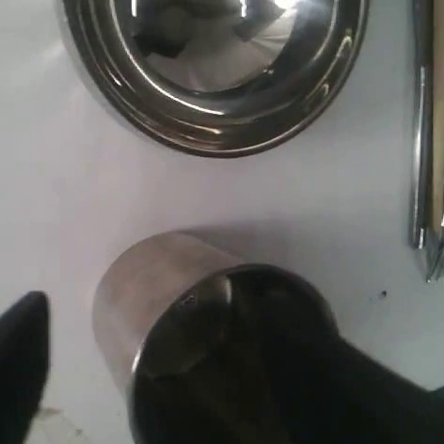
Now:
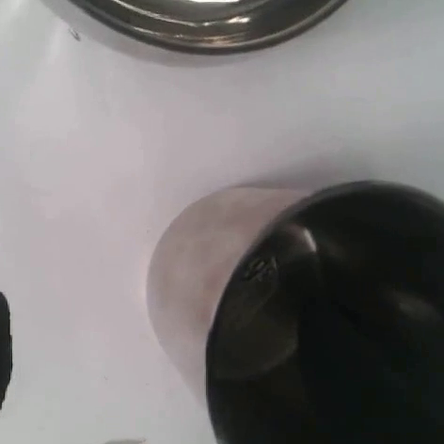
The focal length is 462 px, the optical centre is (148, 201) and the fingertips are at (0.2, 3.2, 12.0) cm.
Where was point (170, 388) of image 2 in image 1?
[97, 375]
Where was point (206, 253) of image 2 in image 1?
[151, 285]
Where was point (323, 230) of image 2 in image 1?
[239, 289]
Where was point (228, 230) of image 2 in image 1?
[172, 272]
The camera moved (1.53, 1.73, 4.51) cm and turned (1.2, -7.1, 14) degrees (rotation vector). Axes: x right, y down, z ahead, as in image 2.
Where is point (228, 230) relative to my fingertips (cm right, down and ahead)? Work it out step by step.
In image 1: (172, 272)
Lens distortion: small
With the camera's turn undone = (172, 272) rotated by (-1.2, 7.1, -14) degrees = (248, 268)
Disparity in y = 268 - 230 = 38 px
Pixels from centre = 268 - 201 = 67 px
Depth = (focal length · move down - pixels from centre · move ahead) / disparity = (462 · 1.73 - 67 · 4.51) / 38 = (799.26 - 302.17) / 38 = 497.09 / 38 = 13.1 cm
Right of the camera = (x - centre x) · depth / focal length = (228 - 148) · 13.1 / 462 = 2.3 cm
Down from the camera = (y - centre y) · depth / focal length = (230 - 201) · 13.1 / 462 = 0.8 cm
From the fingertips = (right, down, depth) - fingertips = (2.3, 0.8, 13.1) - (0.2, 3.2, 12.0) = (2.1, -2.4, 1.1) cm
Is that point where the fingertips would close? no
